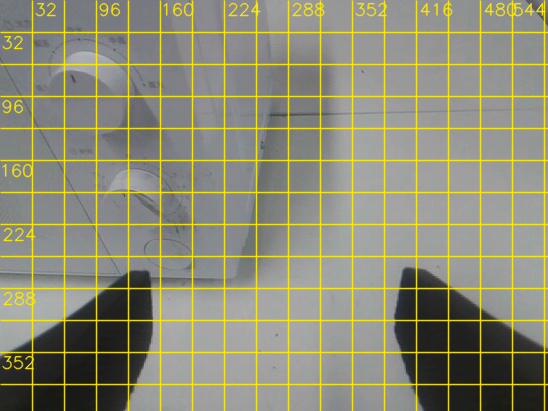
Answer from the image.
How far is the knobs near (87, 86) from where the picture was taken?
It's roughly 0.202m from the lens.

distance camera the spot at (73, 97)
The depth is 0.207m.

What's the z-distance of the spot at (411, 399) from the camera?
0.267m, roughly.

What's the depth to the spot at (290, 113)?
0.521m from the camera.

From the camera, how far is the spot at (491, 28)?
The spot at (491, 28) sits about 0.639m away.

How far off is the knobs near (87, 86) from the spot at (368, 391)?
My estimate is 0.240m.

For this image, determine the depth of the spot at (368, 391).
0.273m or so.

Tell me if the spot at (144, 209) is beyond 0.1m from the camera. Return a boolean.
True

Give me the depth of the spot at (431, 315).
0.099m, roughly.

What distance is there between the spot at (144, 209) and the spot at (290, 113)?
Roughly 0.301m in a straight line.

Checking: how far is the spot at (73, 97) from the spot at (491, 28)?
About 0.632m, straight-line.

